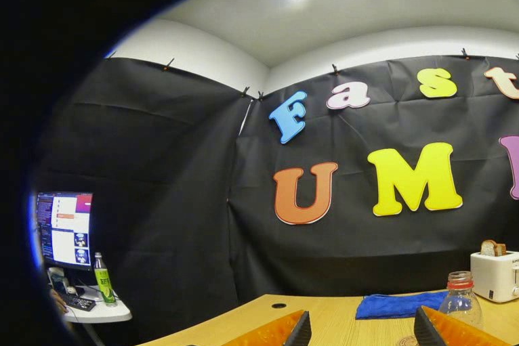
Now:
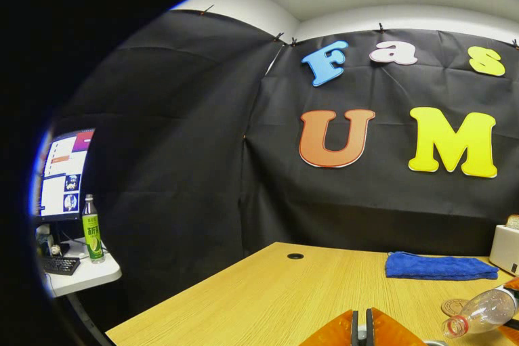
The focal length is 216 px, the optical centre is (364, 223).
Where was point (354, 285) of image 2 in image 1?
[323, 328]
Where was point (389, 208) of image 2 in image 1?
[361, 254]
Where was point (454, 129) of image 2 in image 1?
[412, 166]
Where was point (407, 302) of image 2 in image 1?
[365, 341]
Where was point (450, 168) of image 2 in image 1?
[414, 207]
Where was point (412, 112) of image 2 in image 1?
[370, 157]
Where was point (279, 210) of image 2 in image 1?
[266, 266]
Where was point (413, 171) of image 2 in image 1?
[379, 217]
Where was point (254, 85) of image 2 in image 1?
[230, 146]
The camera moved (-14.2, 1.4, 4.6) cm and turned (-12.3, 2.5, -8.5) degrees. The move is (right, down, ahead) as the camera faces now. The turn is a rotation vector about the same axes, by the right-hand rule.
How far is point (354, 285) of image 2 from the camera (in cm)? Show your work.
Same point in image 1: (323, 328)
Lens distortion: too large to triangulate
Depth ~ 48.7 cm
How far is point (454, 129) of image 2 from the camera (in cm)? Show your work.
Same point in image 1: (412, 166)
Lens distortion: too large to triangulate
Depth ~ 70.9 cm
